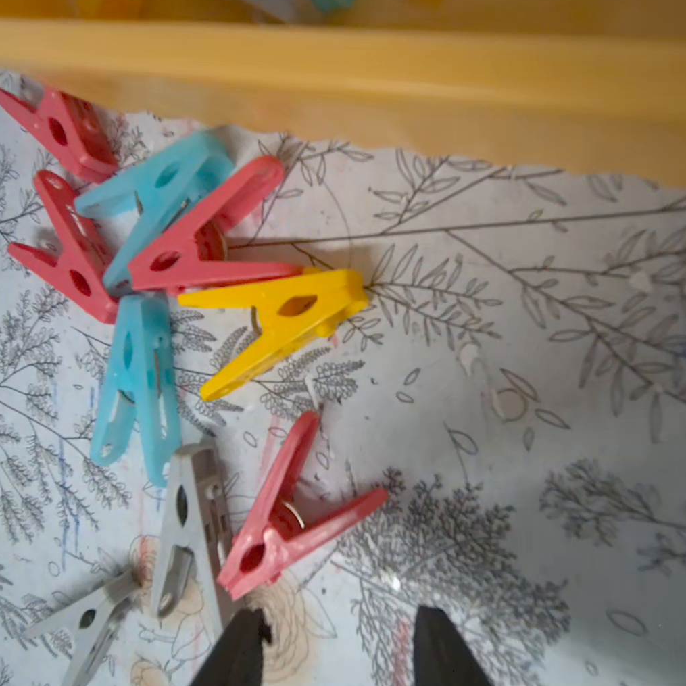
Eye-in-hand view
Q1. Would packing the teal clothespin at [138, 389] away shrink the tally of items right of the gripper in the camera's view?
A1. no

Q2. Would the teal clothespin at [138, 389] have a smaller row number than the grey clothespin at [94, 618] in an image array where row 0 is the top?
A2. yes

